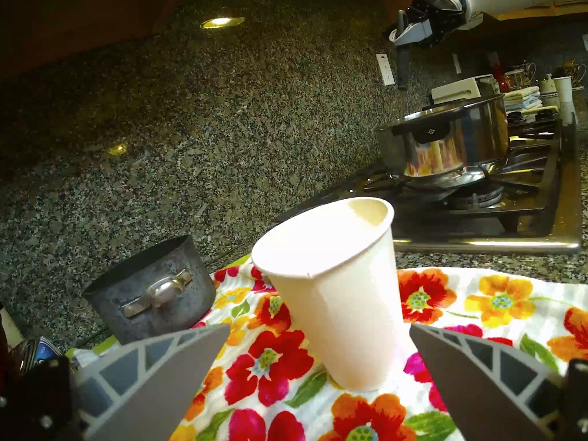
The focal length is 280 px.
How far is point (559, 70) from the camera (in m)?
1.382
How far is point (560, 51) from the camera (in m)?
1.407
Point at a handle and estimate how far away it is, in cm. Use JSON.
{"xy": [168, 287], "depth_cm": 30.5}
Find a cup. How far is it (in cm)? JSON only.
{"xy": [320, 281], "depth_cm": 12.5}
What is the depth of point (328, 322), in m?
0.147
